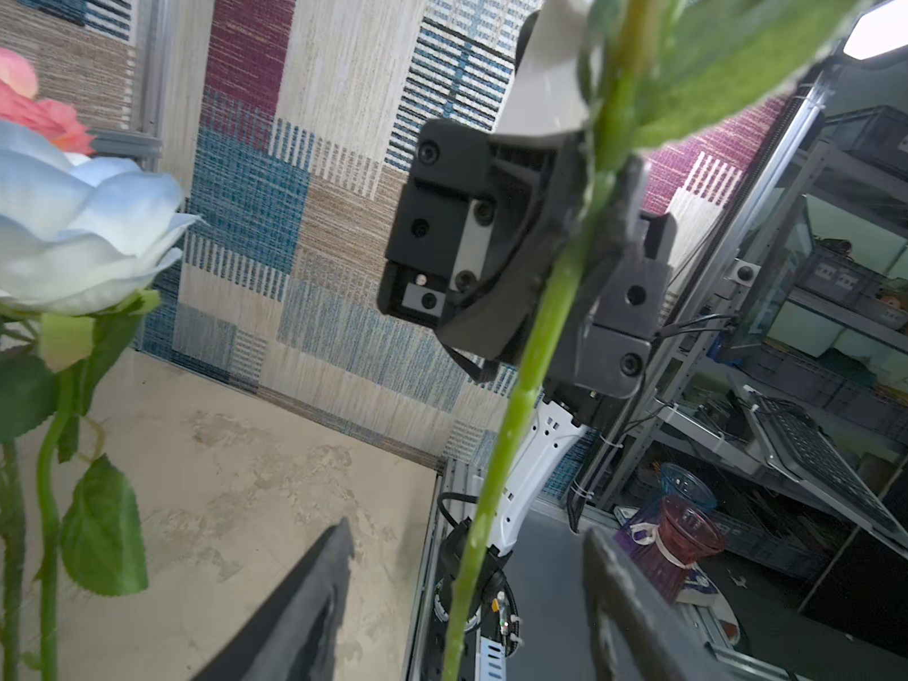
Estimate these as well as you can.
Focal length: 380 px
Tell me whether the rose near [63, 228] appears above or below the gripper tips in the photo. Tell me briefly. In the photo, the rose near [63, 228] is above the gripper tips.
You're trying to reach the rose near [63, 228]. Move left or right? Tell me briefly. My answer: left.
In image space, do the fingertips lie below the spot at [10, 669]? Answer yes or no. No.
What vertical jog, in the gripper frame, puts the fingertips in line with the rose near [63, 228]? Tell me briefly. Move the gripper 6.4 centimeters up.
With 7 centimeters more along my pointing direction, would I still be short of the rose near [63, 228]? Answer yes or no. no
